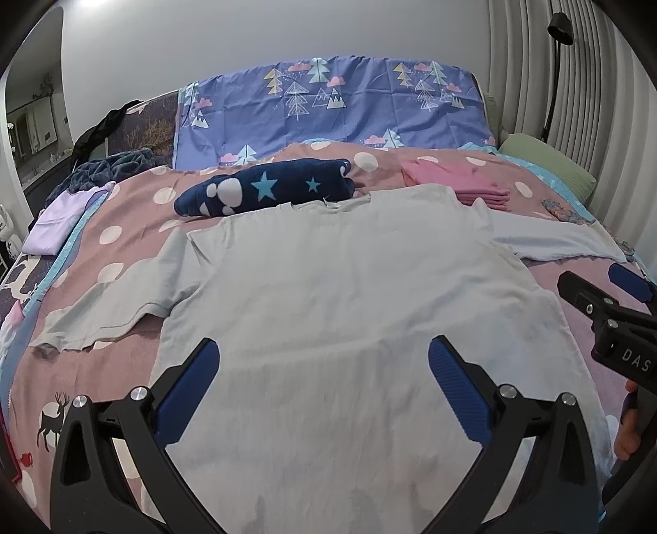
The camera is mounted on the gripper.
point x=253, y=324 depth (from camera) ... 9.6 in
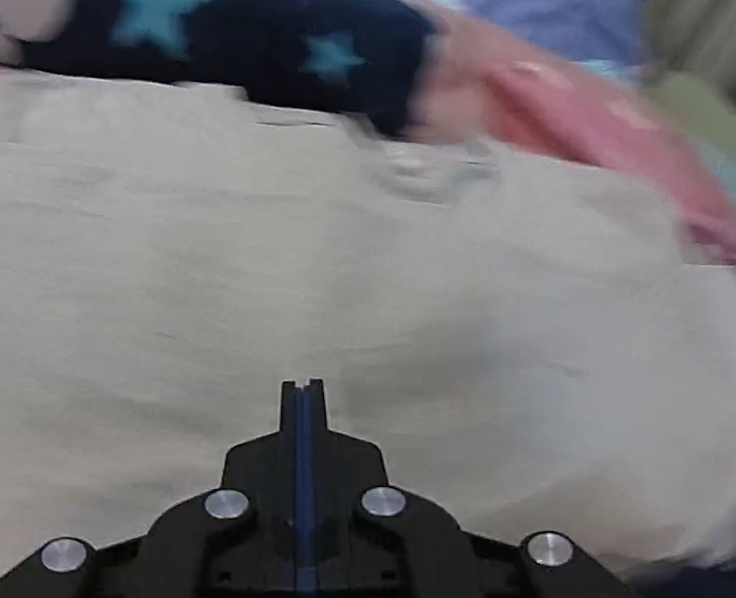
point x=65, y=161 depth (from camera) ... 6.2 in
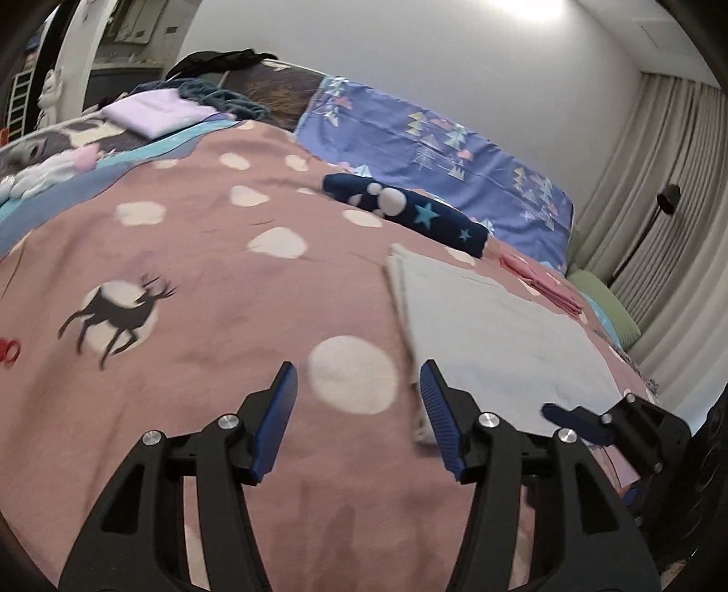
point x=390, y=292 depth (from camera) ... 11.7 in
